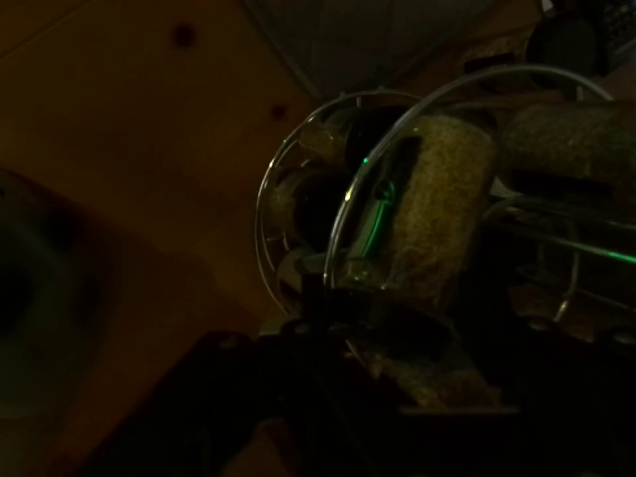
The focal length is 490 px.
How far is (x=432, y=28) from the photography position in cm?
35.7

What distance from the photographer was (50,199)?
29.8cm

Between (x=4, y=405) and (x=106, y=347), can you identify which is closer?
(x=4, y=405)

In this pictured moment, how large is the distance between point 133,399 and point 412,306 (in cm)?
25.5

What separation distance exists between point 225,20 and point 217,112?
0.058 metres

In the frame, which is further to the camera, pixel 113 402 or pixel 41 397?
pixel 113 402

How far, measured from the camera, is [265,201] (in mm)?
342

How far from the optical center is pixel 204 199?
0.332 metres

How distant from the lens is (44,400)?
17.7 centimetres

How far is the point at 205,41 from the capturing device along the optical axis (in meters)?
0.310

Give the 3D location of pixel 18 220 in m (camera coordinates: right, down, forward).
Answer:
(-0.142, -0.008, 0.227)

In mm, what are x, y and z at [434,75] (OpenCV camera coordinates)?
(89, -124, 372)

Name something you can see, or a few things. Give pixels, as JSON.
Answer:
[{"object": "neighbour bottle", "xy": [580, 149]}]

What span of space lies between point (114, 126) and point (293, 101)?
4.70 inches

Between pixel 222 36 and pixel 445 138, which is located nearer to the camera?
pixel 445 138

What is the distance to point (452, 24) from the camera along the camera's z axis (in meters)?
0.362

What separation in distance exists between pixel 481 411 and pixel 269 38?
286 millimetres

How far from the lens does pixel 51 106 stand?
0.287m
